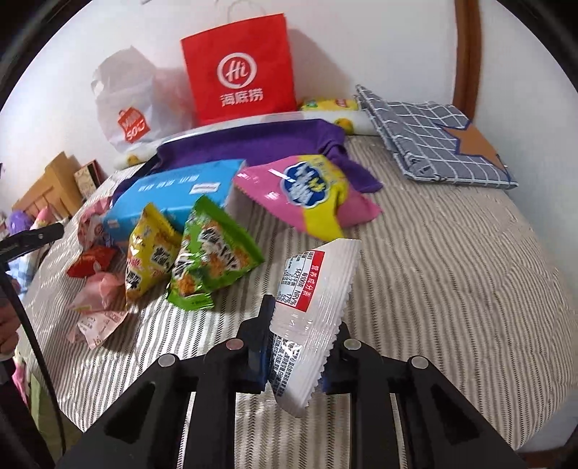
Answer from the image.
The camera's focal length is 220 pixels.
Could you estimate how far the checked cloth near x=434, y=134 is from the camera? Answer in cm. 32.3 cm
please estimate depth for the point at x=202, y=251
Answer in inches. 5.5 in
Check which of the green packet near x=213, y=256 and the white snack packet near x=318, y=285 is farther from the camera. the green packet
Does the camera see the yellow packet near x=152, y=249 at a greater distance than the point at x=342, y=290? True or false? true
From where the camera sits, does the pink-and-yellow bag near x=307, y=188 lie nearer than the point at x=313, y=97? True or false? true
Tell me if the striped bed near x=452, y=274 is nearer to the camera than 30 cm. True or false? true
